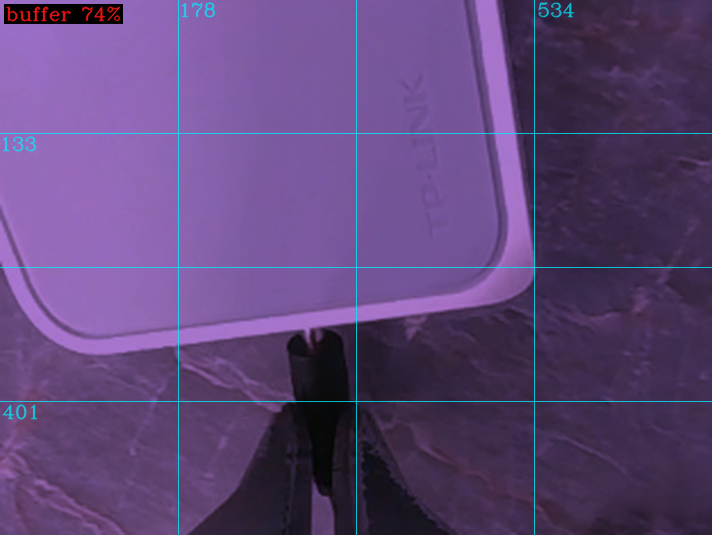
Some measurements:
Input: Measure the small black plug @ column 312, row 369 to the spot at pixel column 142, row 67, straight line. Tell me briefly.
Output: About 4.9 cm.
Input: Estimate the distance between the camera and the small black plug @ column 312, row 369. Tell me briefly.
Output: I'd estimate 13.9 cm.
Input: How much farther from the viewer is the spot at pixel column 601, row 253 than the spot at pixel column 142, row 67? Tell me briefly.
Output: Around 2.7 cm, I think.
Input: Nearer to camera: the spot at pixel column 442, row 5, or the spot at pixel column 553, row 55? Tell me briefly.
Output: The spot at pixel column 442, row 5 is in front.
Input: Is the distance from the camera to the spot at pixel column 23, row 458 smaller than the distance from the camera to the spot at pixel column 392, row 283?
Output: No
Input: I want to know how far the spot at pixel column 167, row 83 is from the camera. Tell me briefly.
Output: Maybe 11.6 cm.
